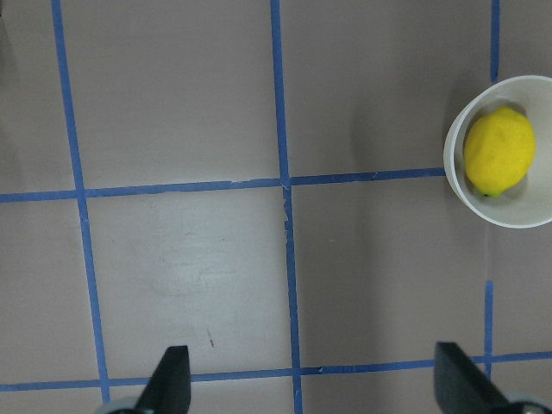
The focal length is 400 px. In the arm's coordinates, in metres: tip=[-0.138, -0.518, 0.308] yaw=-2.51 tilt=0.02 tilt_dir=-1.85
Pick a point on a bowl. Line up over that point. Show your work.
Bowl: pixel (523, 206)
Where the gripper would land: (286, 230)
Gap right in the image ≈ 0.262 m
Gap up in the image ≈ 0.026 m
Image right, in the arm's axes = (cos(yaw), sin(yaw)) = (cos(-2.51), sin(-2.51)) = (-0.807, -0.590)
Image up, in the arm's axes = (-sin(yaw), cos(yaw)) = (0.590, -0.807)
Move = gap right × image right + gap up × image up = 0.262 × (-0.807, -0.590) + 0.026 × (0.590, -0.807) = (-0.196, -0.176) m
New position = tip + move = (-0.138, -0.518) + (-0.196, -0.176) = (-0.334, -0.694) m
Length of the move = √((-0.196)² + (-0.176)²) = 0.263 m
Lined up to begin with (within 0.02 m)? 0.263 ≥ 0.02, so no
